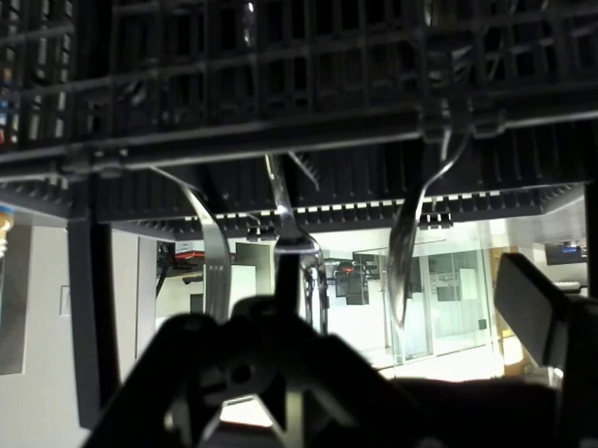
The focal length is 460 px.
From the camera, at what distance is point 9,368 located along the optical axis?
67.91 inches

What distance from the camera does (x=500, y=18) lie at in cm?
11.2

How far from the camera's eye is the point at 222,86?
131 millimetres

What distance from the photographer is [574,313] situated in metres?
0.118

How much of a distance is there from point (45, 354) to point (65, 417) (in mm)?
263

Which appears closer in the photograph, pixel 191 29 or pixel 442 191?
pixel 191 29

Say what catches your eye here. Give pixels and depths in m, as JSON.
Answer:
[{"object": "fork", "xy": [216, 262], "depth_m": 0.200}, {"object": "silver spoon", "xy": [403, 256], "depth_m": 0.168}]

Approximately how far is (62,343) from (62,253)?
0.361m

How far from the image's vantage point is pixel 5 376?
1.713 m

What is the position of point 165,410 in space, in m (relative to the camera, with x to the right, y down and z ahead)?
(-0.025, 0.035, 0.085)

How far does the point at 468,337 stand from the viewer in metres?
5.494

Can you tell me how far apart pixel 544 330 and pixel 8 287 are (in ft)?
6.614

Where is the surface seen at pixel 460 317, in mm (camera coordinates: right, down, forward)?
(2005, 1156, 5600)

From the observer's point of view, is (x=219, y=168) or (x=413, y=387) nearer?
(x=413, y=387)

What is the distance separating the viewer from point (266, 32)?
0.425 feet

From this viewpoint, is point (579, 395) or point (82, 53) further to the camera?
point (82, 53)

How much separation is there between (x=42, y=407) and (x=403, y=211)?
2024mm

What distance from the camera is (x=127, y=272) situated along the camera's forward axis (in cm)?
208.1
